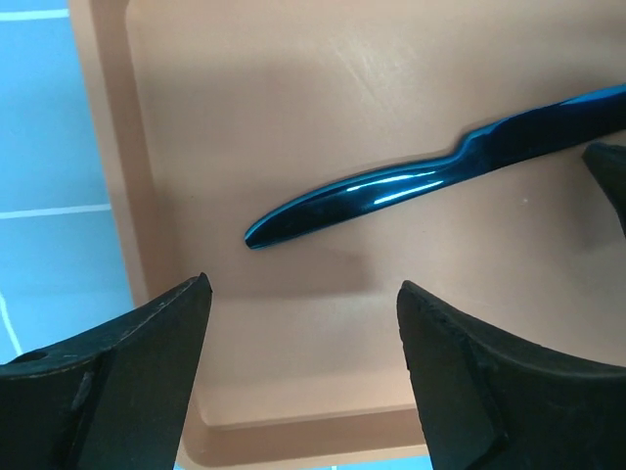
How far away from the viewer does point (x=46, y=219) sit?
18.4cm
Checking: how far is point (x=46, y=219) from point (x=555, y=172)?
23.6cm
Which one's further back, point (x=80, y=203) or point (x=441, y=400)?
point (x=80, y=203)
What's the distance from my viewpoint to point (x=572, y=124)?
15.6cm
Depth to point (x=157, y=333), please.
9.9cm
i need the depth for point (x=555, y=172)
16.6cm
